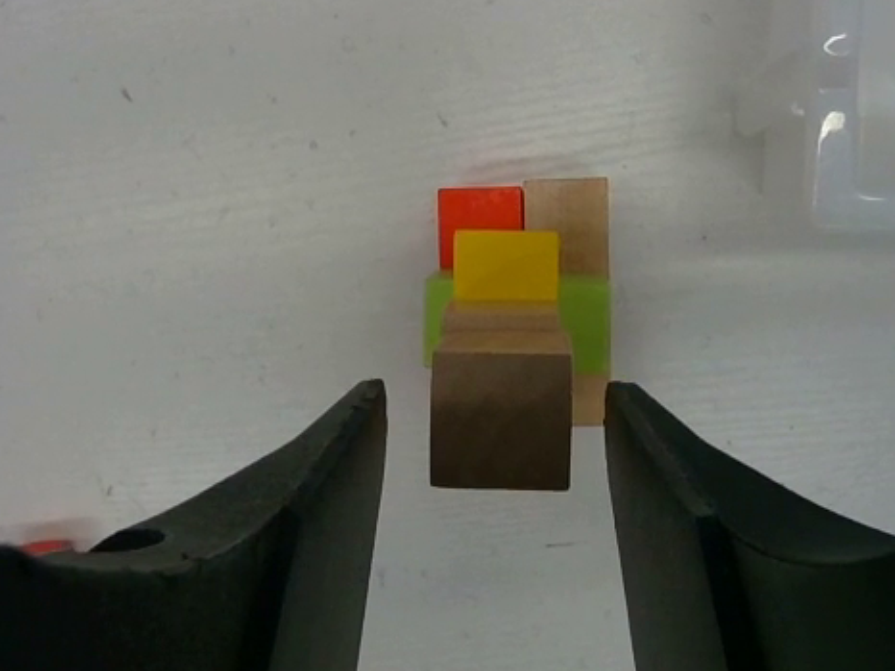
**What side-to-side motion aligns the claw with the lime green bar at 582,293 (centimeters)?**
Right by 2.2 cm.

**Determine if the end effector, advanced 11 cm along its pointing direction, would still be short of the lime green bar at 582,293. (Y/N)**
N.

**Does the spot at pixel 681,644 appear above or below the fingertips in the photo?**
Below.

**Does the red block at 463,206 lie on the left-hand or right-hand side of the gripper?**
Left.

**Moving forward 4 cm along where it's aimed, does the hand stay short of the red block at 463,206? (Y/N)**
Y.

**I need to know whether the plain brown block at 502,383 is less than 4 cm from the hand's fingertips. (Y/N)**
Y.

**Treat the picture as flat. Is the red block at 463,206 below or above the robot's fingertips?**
Above.

